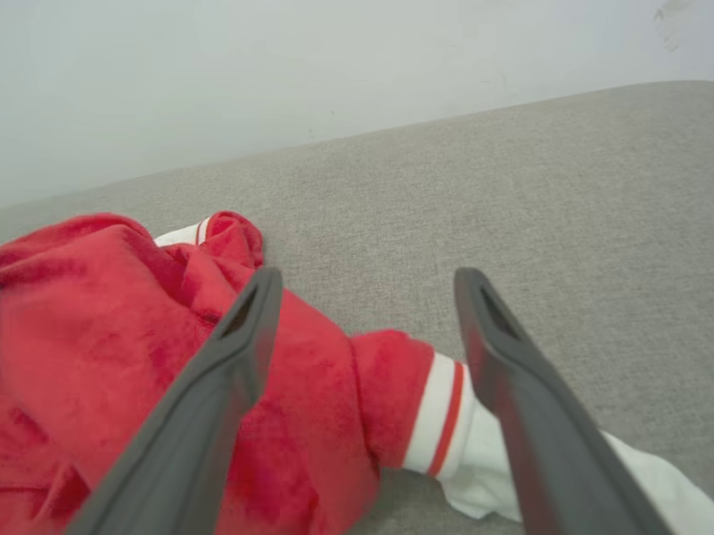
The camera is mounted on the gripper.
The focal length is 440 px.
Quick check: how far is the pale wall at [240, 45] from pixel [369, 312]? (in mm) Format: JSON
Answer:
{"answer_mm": 454}
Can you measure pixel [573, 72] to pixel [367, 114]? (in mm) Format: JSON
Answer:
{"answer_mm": 274}
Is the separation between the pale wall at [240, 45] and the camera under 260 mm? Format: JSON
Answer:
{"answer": false}
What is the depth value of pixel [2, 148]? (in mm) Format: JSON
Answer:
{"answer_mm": 645}
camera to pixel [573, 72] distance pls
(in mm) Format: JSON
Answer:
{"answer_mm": 549}
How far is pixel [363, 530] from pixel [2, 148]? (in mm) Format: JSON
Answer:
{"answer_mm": 771}
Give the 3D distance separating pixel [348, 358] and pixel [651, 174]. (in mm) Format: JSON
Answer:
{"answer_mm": 258}
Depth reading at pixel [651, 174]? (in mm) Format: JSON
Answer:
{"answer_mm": 289}
